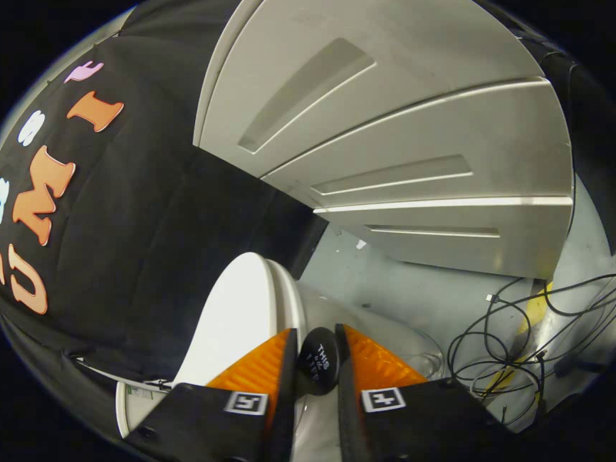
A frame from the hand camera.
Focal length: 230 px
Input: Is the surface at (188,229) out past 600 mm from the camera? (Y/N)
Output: Y
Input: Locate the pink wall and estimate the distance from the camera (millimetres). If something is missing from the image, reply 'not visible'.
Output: not visible
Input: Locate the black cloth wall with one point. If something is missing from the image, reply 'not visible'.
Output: (138,245)
